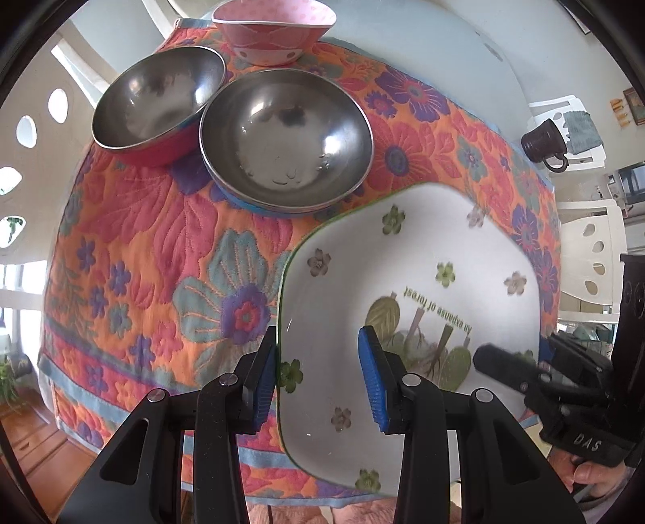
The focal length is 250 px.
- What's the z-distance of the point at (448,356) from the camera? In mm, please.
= 150
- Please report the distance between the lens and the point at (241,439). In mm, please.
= 151
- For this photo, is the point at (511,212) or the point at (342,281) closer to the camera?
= point at (342,281)
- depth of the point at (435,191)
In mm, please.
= 136
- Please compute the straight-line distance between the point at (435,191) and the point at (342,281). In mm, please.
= 81
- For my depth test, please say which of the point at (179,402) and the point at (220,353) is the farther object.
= point at (220,353)
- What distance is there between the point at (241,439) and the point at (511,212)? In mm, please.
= 398
